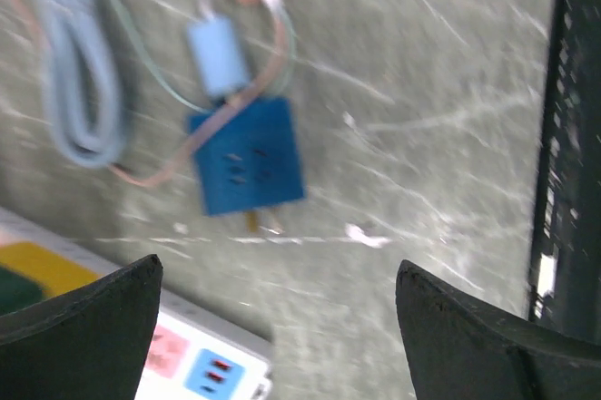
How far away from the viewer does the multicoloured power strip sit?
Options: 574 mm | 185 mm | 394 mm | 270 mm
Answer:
270 mm
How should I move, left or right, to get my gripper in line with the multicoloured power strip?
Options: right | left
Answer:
left
